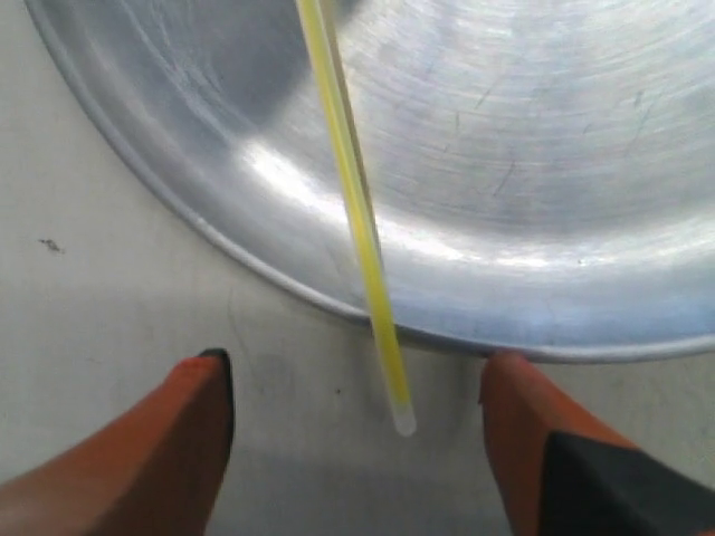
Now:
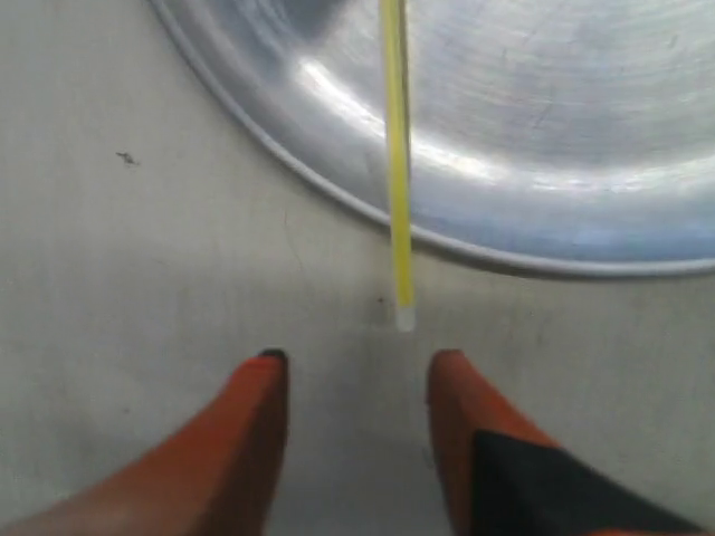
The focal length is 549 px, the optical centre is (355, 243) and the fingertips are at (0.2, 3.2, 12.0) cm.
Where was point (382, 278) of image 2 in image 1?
[339, 368]
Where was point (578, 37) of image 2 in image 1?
[536, 96]
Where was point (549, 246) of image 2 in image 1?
[516, 329]
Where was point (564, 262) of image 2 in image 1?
[534, 347]
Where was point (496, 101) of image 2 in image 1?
[451, 167]
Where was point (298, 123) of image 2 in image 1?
[244, 208]
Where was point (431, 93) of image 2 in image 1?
[381, 161]
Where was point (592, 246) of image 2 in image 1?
[563, 328]
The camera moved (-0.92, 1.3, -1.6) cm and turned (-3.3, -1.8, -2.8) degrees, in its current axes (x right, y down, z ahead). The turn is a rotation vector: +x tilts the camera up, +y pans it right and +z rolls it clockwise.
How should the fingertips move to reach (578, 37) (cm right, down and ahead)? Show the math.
In image 1: (536, 96)
Lens distortion: small
With the camera's turn undone = (536, 96) rotated by (3.3, 1.8, 2.8) degrees = (567, 69)
Parallax in y = 69 - 37 = 32 px
Pixels from centre = 69 - 243 = -174 px
Depth = (focal length · move down - pixels from centre · move ahead) / parallax = (549 · 1.3 - (-174) · (-1.6)) / 32 = (713.7 - 278.4) / 32 = 435.3 / 32 = 13.6 cm
Right of the camera ≈ 5.4 cm
Down from the camera ≈ -5.0 cm
From the fingertips = (right, down, depth) - fingertips = (5.4, -5.0, 13.6) - (0.2, 3.2, 12.0) = (5.2, -8.2, 1.6) cm
Between the fingers? no
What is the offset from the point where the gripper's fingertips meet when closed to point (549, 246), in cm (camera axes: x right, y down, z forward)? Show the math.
In image 1: (516, 329)
Lens distortion: small
With the camera's turn undone = (516, 329) rotated by (3.3, 1.8, 2.8) degrees = (530, 306)
Parallax in y = 306 - 246 = 60 px
Pixels from centre = 306 - 243 = 63 px
Depth = (focal length · move down - pixels from centre · move ahead) / parallax = (549 · 1.3 - 63 · (-1.6)) / 60 = (713.7 - (-100.8)) / 60 = 814.5 / 60 = 13.6 cm
Right of the camera = (x - centre x) · depth / focal length = (549 - 355) · 13.6 / 549 = 4.8 cm
Down from the camera = (y - centre y) · depth / focal length = (246 - 243) · 13.6 / 549 = 0.1 cm
From the fingertips = (right, down, depth) - fingertips = (4.8, 0.1, 13.6) - (0.2, 3.2, 12.0) = (4.6, -3.1, 1.6) cm
Between the fingers? no
